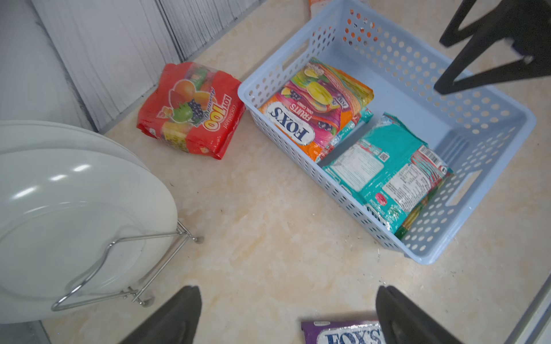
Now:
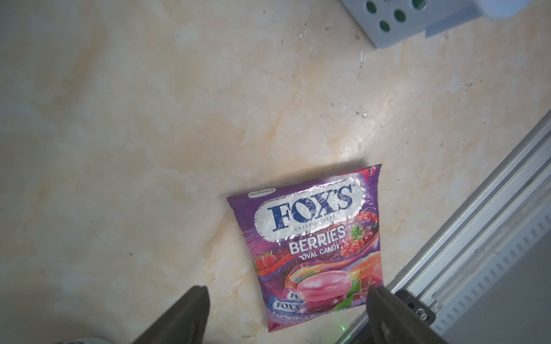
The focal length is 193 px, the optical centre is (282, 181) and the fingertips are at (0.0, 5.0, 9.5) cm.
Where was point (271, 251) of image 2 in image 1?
out of view
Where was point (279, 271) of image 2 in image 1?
out of view
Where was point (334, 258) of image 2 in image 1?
out of view
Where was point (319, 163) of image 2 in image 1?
[357, 309]
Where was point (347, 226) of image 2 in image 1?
out of view
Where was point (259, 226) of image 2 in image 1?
out of view
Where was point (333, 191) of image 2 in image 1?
[367, 332]
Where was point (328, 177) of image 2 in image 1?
[363, 320]
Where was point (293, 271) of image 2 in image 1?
out of view
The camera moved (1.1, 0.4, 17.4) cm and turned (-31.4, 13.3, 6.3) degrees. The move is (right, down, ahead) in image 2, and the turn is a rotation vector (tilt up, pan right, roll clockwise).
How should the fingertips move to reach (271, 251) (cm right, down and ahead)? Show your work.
Same point in image 1: out of view, so can't triangulate
Depth: about 16.5 cm
Right of the camera: about -0.9 cm
Down from the camera: about 5.6 cm
From the fingertips = (right, down, depth) - fingertips = (-0.9, 5.6, 16.5) - (0.0, 5.0, 9.5) = (-0.9, 0.6, 7.0) cm
Is that point where the fingertips would close? no
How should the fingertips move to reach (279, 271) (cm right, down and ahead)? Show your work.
Same point in image 1: out of view, so can't triangulate
Depth: about 17.1 cm
Right of the camera: about -0.3 cm
Down from the camera: about 7.4 cm
From the fingertips = (right, down, depth) - fingertips = (-0.3, 7.4, 17.1) - (0.0, 5.0, 9.5) = (-0.3, 2.4, 7.6) cm
Is that point where the fingertips would close? no
